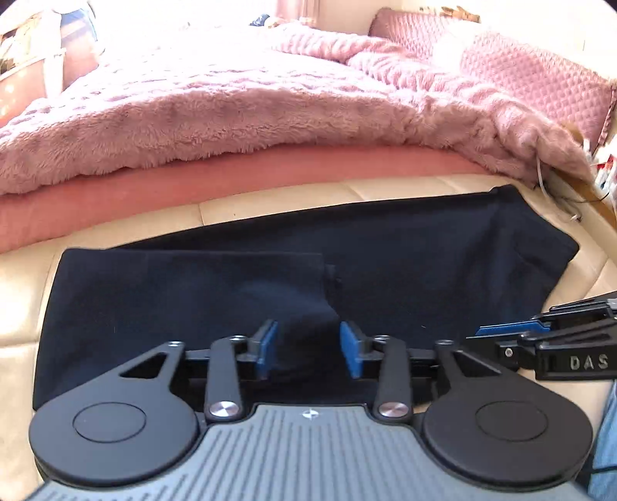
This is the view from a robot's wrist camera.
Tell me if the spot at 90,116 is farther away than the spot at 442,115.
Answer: no
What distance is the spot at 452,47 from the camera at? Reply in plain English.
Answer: Looks like 1.272 meters.
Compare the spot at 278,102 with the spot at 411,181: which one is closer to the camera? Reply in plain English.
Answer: Going with the spot at 278,102.
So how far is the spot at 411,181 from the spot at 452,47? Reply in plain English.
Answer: Somewhere around 1.639 meters.
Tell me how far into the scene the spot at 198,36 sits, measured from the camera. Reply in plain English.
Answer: Roughly 1.489 meters from the viewpoint.
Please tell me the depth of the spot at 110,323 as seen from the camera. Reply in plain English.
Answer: The spot at 110,323 sits about 0.184 meters away.
